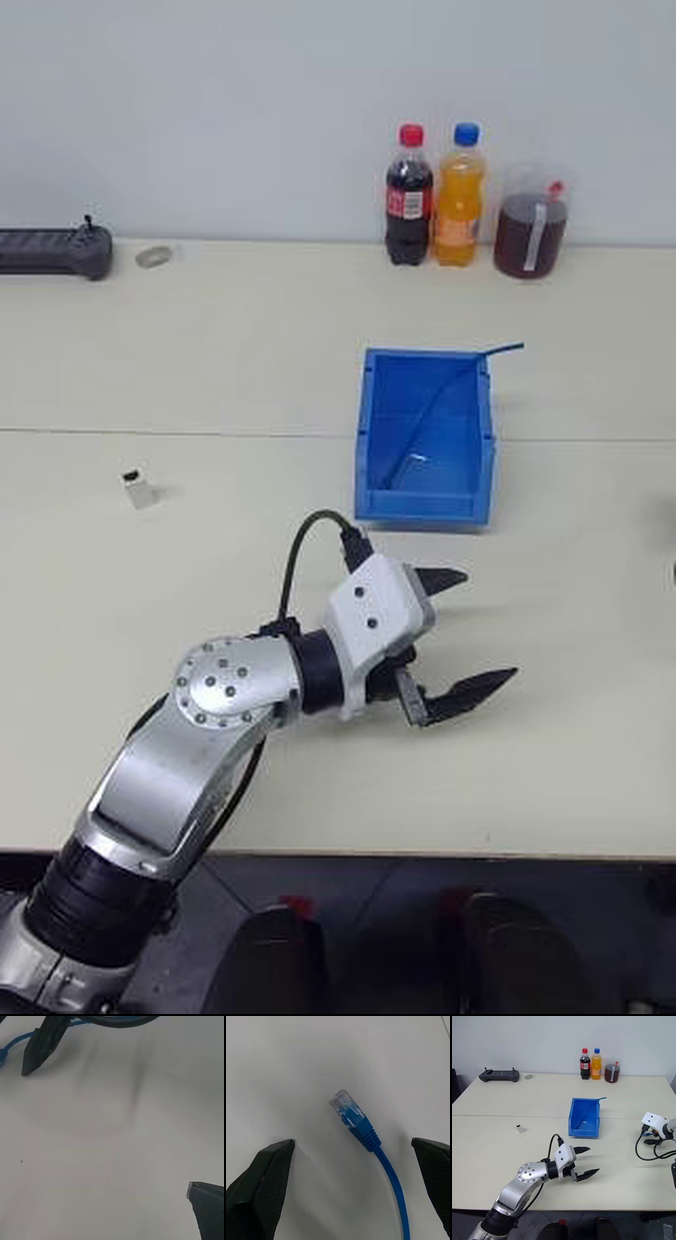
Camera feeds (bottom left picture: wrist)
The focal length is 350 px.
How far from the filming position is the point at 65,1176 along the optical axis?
0.228 m

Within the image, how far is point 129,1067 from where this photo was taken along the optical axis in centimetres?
35.5

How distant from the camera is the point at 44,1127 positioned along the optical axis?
0.898ft

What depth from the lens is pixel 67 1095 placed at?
313 mm

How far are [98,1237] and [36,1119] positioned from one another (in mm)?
127

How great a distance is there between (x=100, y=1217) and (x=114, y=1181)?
3.2 cm

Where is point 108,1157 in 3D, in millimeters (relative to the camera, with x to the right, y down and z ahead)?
(-3, 21, 245)

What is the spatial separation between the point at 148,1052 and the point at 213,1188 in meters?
0.302

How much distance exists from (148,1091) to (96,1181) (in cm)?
12.3

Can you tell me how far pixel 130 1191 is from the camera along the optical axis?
21.9 centimetres

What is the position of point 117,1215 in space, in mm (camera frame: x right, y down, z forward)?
(3, 51, 202)

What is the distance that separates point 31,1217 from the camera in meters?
0.198

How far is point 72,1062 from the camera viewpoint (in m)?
0.365

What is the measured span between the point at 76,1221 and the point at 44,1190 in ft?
0.111

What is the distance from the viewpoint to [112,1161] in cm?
24.3

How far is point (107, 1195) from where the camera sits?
0.705 ft

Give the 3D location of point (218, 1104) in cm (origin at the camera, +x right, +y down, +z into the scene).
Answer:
(8.4, -1.8, 30.3)

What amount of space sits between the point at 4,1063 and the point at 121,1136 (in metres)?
0.174
